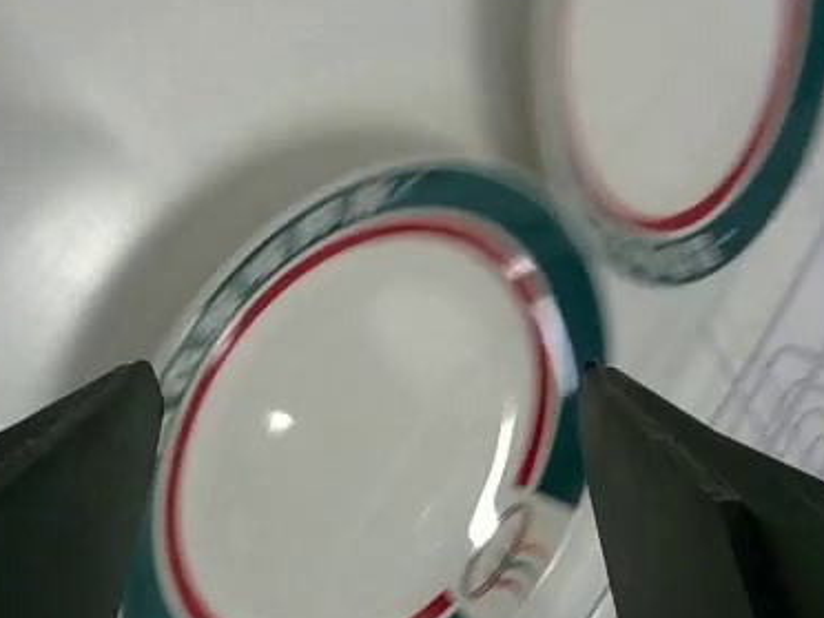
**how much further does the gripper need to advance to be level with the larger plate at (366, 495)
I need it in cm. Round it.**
5 cm

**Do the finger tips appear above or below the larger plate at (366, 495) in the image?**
above

